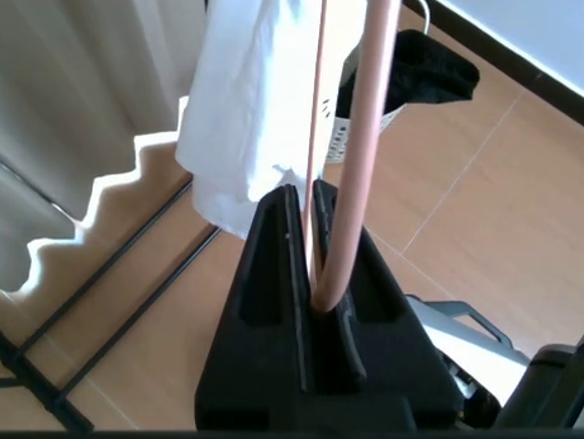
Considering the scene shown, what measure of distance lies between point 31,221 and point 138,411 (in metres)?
0.559

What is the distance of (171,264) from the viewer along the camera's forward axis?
3.880 ft

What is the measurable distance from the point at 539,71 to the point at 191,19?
1196mm

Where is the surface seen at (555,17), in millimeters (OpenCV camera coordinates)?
(825, -635, 1323)

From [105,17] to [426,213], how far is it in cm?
102.8

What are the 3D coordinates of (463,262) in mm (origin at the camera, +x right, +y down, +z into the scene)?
(518, 129, 1284)

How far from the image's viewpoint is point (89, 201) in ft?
3.816

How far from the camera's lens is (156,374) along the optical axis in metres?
1.087

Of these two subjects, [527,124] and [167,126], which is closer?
[167,126]

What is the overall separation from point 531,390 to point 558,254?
3.580ft

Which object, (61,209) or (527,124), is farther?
(527,124)

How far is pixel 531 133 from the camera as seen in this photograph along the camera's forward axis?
146.5 cm

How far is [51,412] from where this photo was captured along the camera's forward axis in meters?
1.004

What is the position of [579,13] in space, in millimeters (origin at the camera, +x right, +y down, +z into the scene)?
(862, -620, 1271)

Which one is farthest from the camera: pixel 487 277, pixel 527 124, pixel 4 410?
pixel 527 124

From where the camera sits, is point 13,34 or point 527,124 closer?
point 13,34

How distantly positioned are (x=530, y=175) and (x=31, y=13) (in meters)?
1.448

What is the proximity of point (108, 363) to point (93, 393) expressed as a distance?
0.270ft

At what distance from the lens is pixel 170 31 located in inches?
38.99

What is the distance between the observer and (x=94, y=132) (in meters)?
0.972

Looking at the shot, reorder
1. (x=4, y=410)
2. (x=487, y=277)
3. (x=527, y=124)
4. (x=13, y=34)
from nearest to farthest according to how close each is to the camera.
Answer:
(x=13, y=34) → (x=4, y=410) → (x=487, y=277) → (x=527, y=124)

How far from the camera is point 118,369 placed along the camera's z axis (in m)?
1.080

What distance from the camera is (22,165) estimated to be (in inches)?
32.50
